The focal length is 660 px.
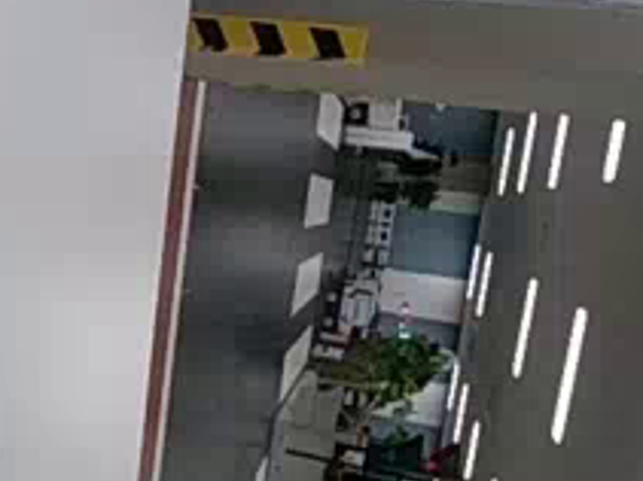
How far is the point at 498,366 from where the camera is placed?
9470 millimetres

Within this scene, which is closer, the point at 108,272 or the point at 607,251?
the point at 108,272

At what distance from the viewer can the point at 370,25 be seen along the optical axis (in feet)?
6.660

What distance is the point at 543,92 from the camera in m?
2.310

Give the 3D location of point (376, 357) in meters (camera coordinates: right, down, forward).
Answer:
(0.735, 1.632, 9.230)

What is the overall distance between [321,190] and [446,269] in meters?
6.818

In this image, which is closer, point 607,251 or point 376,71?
point 376,71

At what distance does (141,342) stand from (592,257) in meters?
6.315

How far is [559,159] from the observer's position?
8.272 m

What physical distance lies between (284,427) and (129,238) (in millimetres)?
6543

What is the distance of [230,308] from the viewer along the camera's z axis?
422.7 cm

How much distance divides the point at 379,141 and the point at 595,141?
2884 millimetres

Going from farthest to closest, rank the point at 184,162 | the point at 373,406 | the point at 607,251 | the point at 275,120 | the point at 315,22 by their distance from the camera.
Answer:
the point at 373,406 → the point at 607,251 → the point at 275,120 → the point at 184,162 → the point at 315,22

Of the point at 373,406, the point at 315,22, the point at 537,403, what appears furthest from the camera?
the point at 373,406

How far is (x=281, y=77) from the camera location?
2.538 meters

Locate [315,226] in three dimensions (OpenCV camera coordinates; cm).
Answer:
(-8.9, -14.8, 739.4)

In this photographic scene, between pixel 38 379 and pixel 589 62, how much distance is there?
1906 mm

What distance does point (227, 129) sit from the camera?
11.893 ft

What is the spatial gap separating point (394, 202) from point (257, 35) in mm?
11708

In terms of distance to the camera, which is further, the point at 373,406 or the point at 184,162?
the point at 373,406

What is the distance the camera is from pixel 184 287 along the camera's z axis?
3307 millimetres

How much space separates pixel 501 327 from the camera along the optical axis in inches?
394.24

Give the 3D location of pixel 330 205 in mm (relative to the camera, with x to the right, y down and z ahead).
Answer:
(88, -431, 8345)
